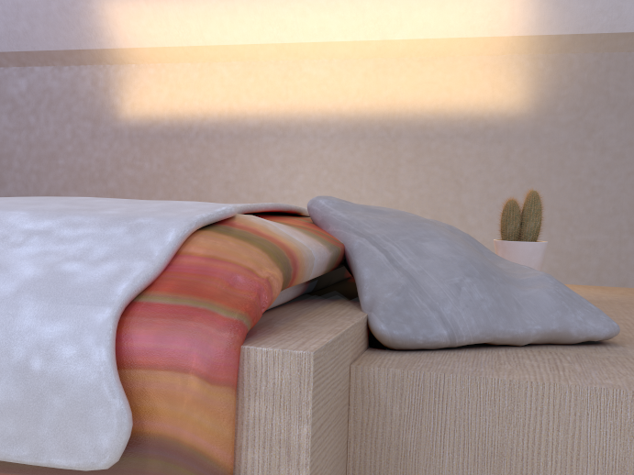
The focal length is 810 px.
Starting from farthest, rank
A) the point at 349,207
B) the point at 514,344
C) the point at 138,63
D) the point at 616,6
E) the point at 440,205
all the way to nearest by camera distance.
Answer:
1. the point at 138,63
2. the point at 440,205
3. the point at 616,6
4. the point at 349,207
5. the point at 514,344

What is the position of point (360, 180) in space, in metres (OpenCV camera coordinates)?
(0.21, -0.28, 4.02)

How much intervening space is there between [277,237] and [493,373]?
35cm

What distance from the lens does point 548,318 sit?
131 cm

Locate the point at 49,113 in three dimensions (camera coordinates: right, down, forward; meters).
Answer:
(-1.48, -0.69, 4.41)

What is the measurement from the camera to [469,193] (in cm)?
390

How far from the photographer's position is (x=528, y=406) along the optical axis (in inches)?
41.4

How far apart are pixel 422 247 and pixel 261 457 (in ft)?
1.87

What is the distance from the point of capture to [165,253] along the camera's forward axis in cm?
101

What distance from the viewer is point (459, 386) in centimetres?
107

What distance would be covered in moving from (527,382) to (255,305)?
36 cm

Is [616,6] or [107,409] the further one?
[616,6]

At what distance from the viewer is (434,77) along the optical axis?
3.92 metres

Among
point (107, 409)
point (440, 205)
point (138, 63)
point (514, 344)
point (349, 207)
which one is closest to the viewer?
point (107, 409)

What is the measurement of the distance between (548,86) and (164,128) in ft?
6.28

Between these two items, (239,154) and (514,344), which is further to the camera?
(239,154)

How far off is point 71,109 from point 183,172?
757mm

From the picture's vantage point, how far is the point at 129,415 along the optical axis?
2.88ft

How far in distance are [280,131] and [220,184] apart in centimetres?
42

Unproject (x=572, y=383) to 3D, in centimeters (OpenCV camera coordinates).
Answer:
(32, 18, 105)

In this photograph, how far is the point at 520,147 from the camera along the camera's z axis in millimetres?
3842

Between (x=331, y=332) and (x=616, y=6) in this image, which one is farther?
(x=616, y=6)

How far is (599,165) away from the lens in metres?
3.77
